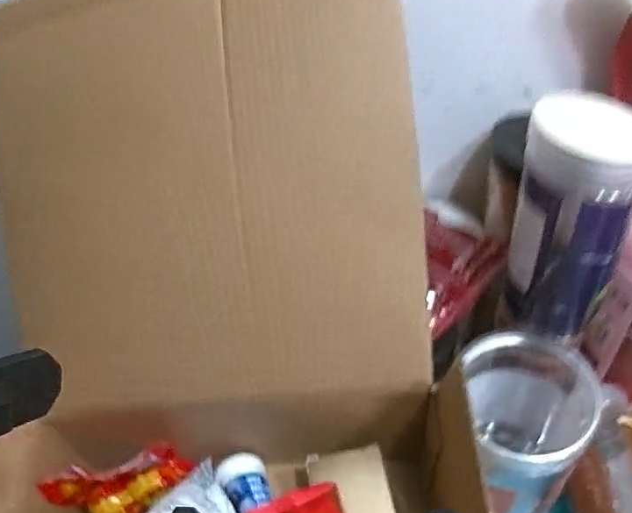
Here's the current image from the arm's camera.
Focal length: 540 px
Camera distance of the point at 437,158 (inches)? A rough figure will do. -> around 14 in
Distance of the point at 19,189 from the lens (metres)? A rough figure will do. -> around 0.26 m
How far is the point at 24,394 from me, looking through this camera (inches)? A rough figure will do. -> around 5 in
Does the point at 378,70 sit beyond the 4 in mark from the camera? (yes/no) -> yes
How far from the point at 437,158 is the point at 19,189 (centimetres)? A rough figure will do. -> around 26 cm
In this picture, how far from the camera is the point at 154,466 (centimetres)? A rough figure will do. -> around 29 cm
